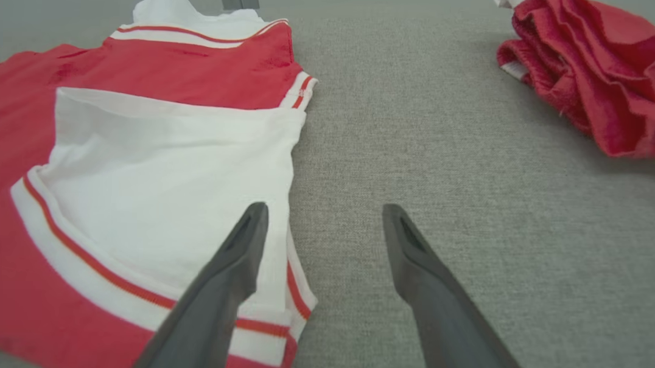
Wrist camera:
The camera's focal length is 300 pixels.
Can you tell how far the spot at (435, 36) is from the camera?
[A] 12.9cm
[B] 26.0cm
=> B
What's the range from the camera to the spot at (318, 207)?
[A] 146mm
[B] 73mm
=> A
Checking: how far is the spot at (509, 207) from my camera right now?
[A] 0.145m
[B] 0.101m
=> A
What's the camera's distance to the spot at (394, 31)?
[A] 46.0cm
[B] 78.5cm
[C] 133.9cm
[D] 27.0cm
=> D
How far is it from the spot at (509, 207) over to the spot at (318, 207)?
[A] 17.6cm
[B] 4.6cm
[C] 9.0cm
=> C
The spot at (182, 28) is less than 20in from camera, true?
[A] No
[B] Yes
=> B
